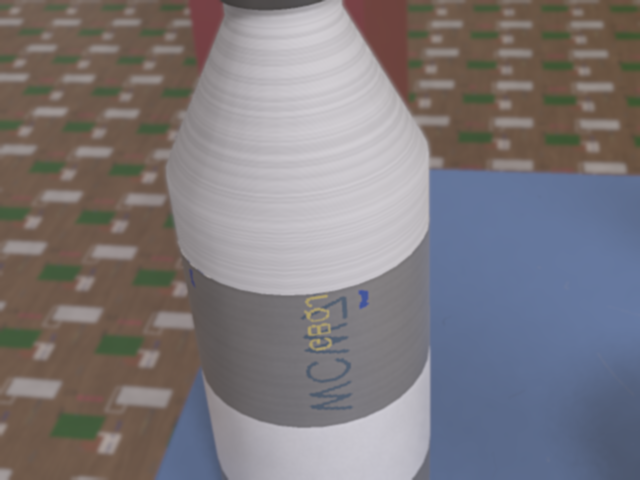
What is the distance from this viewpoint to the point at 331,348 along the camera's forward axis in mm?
225

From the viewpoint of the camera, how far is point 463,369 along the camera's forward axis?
349 mm

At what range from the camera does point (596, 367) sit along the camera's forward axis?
346 mm

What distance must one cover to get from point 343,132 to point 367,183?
1.2cm

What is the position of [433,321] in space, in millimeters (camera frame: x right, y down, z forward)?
(44, 32, 373)

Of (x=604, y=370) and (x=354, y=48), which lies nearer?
(x=354, y=48)

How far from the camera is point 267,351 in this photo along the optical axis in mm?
227

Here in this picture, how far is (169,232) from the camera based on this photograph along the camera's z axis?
73.59 inches

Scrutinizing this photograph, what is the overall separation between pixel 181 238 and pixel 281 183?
0.121ft

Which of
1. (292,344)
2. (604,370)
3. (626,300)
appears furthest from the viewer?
(626,300)

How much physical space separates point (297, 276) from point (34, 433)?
4.384ft

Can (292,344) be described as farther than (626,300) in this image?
No

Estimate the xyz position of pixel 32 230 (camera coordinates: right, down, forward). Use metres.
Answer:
(-0.576, -0.019, 1.908)

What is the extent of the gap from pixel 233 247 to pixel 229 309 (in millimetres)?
20

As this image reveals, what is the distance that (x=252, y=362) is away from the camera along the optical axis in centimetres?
23.1

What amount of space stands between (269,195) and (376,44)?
123.7 centimetres

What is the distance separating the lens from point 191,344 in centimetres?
159.0

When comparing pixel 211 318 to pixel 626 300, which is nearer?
pixel 211 318

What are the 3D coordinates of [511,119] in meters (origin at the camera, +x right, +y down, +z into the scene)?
(0.432, -0.272, 2.151)

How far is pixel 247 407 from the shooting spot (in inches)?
9.55

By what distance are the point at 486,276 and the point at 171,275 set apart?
140.2 cm

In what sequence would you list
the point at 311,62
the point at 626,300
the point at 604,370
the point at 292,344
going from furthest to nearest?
the point at 626,300 > the point at 604,370 > the point at 292,344 > the point at 311,62

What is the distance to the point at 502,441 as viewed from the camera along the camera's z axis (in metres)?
0.320
